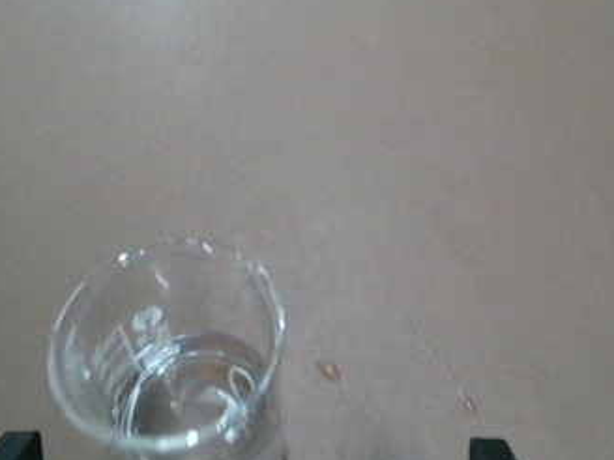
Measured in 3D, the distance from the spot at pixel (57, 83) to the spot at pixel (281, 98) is 8.9 centimeters.
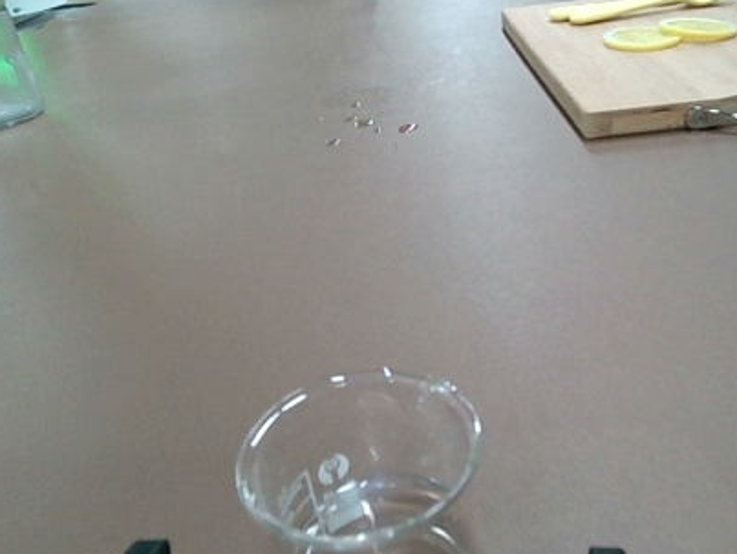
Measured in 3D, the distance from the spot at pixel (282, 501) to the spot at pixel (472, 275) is 15.1 centimeters.
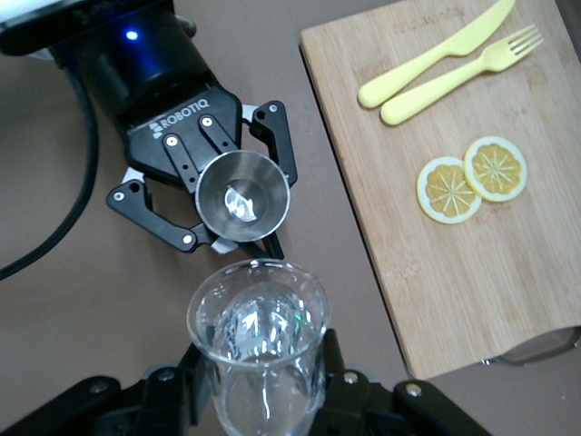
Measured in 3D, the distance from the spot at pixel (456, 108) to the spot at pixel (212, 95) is 22.6 centimeters.
